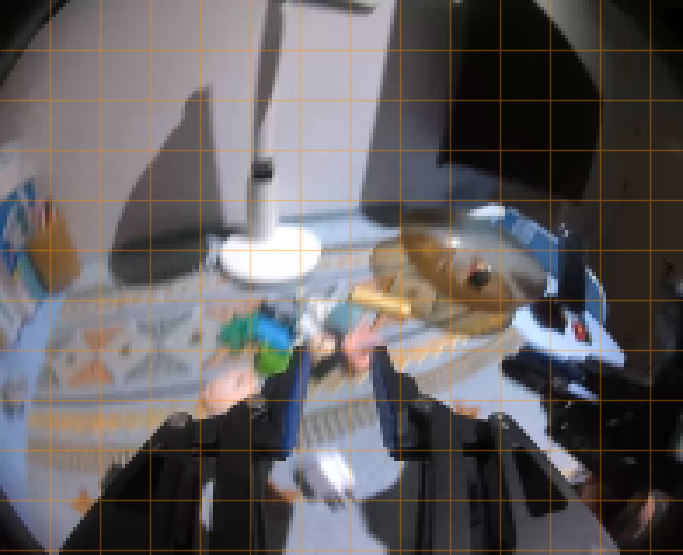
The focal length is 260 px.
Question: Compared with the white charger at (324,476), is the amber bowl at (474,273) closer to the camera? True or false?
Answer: false

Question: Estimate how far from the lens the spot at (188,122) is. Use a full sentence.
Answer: From the lens, the spot at (188,122) is about 30 centimeters away.

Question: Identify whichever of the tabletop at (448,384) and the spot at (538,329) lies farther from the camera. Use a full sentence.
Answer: Between the tabletop at (448,384) and the spot at (538,329), the more distant from the lens is the spot at (538,329).

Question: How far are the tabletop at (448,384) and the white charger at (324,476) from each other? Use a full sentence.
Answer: The distance from the tabletop at (448,384) to the white charger at (324,476) is 16 centimeters.

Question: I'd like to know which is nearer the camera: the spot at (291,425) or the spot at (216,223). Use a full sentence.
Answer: Of the spot at (216,223) and the spot at (291,425), the one nearer the lens is the spot at (291,425).

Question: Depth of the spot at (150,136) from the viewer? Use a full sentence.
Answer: By my estimate, the spot at (150,136) is 29 centimeters from the camera.

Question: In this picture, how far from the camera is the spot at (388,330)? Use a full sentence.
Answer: The range from the camera to the spot at (388,330) is 32 centimeters.

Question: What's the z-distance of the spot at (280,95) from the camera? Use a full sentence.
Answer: The spot at (280,95) sits 33 centimeters from the camera.

